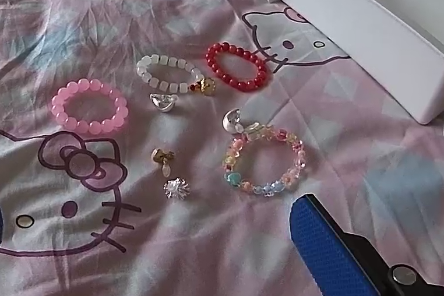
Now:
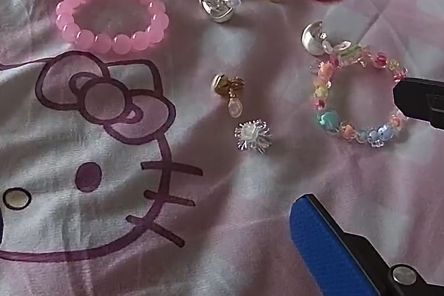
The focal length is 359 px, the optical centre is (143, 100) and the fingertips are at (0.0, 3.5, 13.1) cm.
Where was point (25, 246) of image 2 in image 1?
[29, 247]
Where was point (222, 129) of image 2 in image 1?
[157, 184]
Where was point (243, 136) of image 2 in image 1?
[169, 188]
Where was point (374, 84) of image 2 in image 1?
[277, 152]
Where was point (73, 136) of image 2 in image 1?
[61, 185]
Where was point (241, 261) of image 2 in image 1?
[161, 263]
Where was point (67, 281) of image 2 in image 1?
[53, 267]
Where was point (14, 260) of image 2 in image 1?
[21, 256]
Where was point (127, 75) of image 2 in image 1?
[97, 148]
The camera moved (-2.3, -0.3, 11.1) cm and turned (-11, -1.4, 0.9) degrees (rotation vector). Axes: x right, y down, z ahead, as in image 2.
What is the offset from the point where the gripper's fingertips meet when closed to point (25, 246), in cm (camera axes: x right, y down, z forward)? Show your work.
In image 1: (29, 247)
Lens distortion: too large to triangulate
Depth ~ 14.5 cm
Right of the camera ~ -5.3 cm
Down from the camera ~ 6.5 cm
From the fingertips = (right, down, depth) - fingertips = (-5.3, 6.5, 14.5) - (0.0, 3.5, 13.1) = (-5.3, 3.0, 1.4) cm
Would closing now pinch that exact spot? no
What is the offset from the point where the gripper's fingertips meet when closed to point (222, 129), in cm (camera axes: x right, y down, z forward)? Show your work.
In image 1: (157, 184)
Lens distortion: small
Corrected for the turn = (157, 184) rotated by (11, 1.4, -0.9) degrees = (166, 113)
Disparity in x = 166 - 222 = -56 px
Pixels from centre = 166 - 143 = 23 px
Depth = (focal length * move right - pixels from centre * move ahead) / disparity = (359 * (-2.3) - 23 * 11.1) / (-56) = (-825.7 - 255.3) / (-56) = -1081 / (-56) = 19.3 cm
Right of the camera ~ 4.4 cm
Down from the camera ~ 1.6 cm
From the fingertips = (right, down, depth) - fingertips = (4.4, 1.6, 19.3) - (0.0, 3.5, 13.1) = (4.4, -1.9, 6.2) cm
Would closing now pinch that exact spot? no
